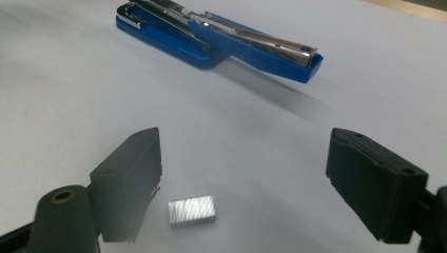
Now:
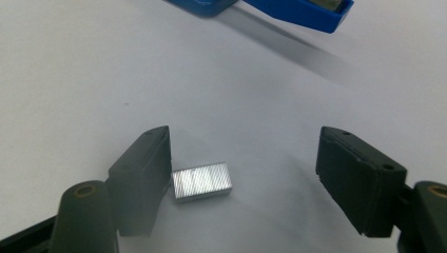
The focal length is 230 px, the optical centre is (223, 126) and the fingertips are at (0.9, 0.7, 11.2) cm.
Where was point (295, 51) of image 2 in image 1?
[281, 96]
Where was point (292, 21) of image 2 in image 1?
[275, 73]
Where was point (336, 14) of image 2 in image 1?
[307, 69]
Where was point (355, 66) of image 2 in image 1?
[334, 108]
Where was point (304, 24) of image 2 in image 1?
[283, 75]
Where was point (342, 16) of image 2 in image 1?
[311, 70]
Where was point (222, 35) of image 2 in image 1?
[218, 84]
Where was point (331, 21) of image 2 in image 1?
[304, 74]
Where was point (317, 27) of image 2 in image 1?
[295, 78]
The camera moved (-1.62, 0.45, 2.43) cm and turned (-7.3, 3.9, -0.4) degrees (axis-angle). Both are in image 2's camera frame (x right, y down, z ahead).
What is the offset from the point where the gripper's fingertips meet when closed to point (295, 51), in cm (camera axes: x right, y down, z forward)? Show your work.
Same point in image 1: (281, 96)
Lens distortion: small
With the camera's turn undone = (281, 96) rotated by (7.3, -3.9, 0.4) degrees = (266, 67)
Disparity in x = 266 − 295 = -29 px
Pixels from centre = 266 − 223 = 43 px
Depth = (focal length × move right − pixels from centre × move ahead) ÷ disparity = (230 × (-1.62) − 43 × 2.43) ÷ (-29) = (-372.6 − 104.49) ÷ (-29) = -477.09 ÷ (-29) = 16.5 cm
Right of the camera = (x − centre x) × depth ÷ focal length = (295 − 223) × 16.5 ÷ 230 = 5.2 cm
Down from the camera = (y − centre y) × depth ÷ focal length = (51 − 126) × 16.5 ÷ 230 = -5.4 cm
From the fingertips = (right, down, depth) − fingertips = (5.2, -5.4, 16.5) − (0.9, 0.7, 11.2) = (4.3, -6.1, 5.3) cm
Between the fingers? no
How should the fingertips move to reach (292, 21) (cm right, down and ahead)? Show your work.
Same point in image 1: (275, 73)
Lens distortion: small
With the camera's turn undone = (275, 73) rotated by (7.3, -3.9, 0.4) degrees = (261, 42)
Disparity in x = 261 − 292 = -31 px
Pixels from centre = 261 − 223 = 38 px
Depth = (focal length × move right − pixels from centre × move ahead) ÷ disparity = (230 × (-1.62) − 38 × 2.43) ÷ (-31) = (-372.6 − 92.34) ÷ (-31) = -464.94 ÷ (-31) = 15.0 cm
Right of the camera = (x − centre x) × depth ÷ focal length = (292 − 223) × 15.0 ÷ 230 = 4.5 cm
Down from the camera = (y − centre y) × depth ÷ focal length = (21 − 126) × 15.0 ÷ 230 = -6.8 cm
From the fingertips = (right, down, depth) − fingertips = (4.5, -6.8, 15.0) − (0.9, 0.7, 11.2) = (3.6, -7.5, 3.8) cm
Between the fingers? no
